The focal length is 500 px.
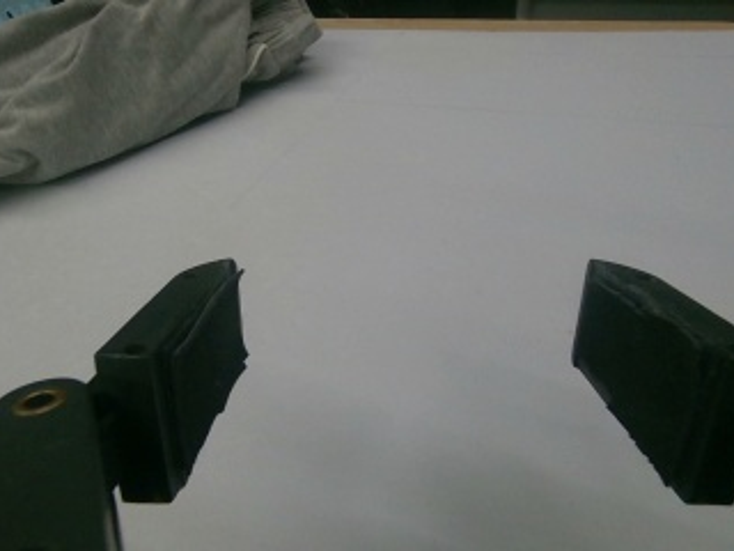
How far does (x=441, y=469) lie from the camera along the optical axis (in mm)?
144

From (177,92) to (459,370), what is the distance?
25.5cm

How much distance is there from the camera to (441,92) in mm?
338

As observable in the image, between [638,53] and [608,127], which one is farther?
[638,53]

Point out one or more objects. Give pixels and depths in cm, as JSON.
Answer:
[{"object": "grey cloth", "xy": [56, 92], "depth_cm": 27.0}]

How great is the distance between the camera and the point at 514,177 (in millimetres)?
252

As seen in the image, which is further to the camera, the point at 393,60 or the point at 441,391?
the point at 393,60

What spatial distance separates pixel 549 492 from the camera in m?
0.136

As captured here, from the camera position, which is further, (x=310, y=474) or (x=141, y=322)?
(x=310, y=474)

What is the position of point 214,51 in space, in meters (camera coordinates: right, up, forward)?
(-0.099, 0.145, 0.323)

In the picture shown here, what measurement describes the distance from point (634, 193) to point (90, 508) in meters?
0.245

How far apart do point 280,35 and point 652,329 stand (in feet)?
1.120

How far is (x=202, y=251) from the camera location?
233 mm

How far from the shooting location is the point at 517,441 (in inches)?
5.84

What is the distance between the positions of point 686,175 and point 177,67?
29.3 cm

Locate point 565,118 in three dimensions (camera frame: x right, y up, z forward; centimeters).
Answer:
(11.8, 9.3, 29.4)

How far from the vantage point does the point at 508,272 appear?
20.2 centimetres

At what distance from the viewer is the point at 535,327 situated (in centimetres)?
18.0
